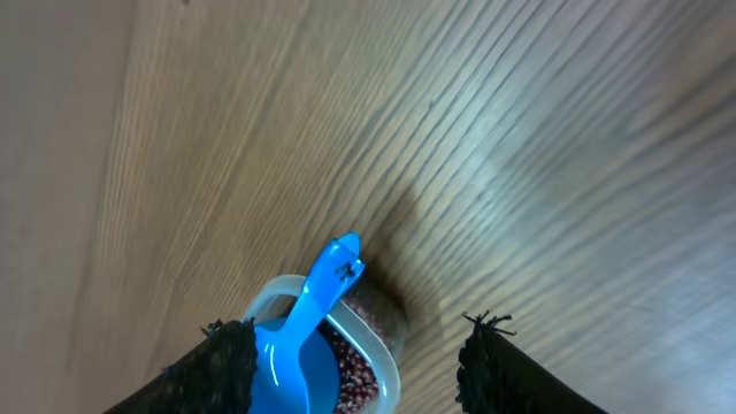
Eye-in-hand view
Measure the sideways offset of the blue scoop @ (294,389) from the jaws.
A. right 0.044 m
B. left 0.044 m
B.

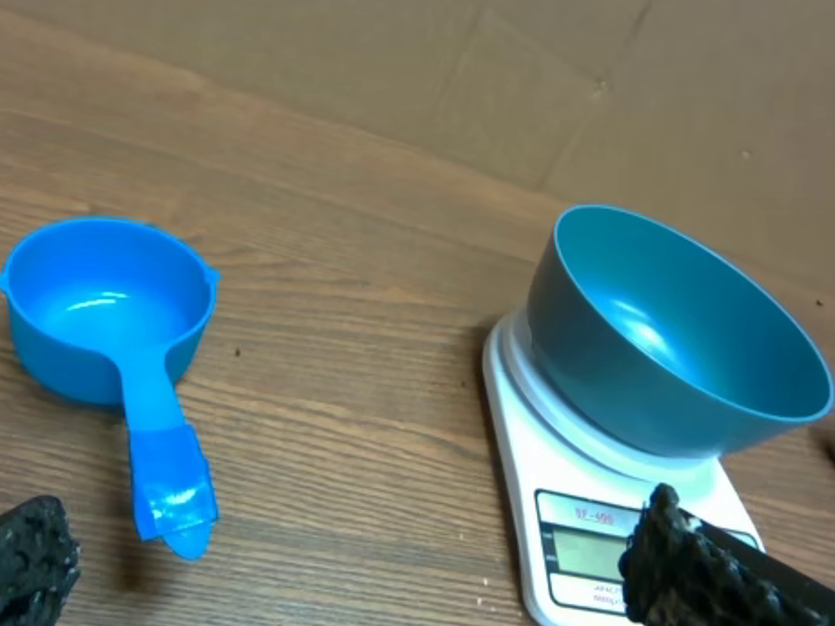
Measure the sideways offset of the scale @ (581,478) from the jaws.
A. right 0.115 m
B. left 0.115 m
A.

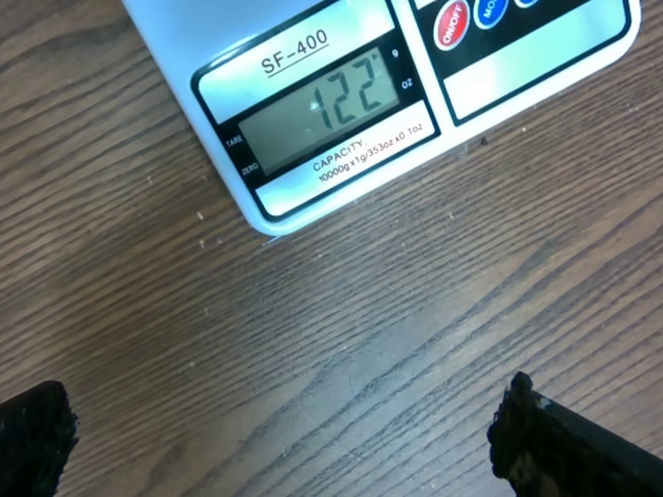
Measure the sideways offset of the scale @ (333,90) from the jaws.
Right 0.014 m.

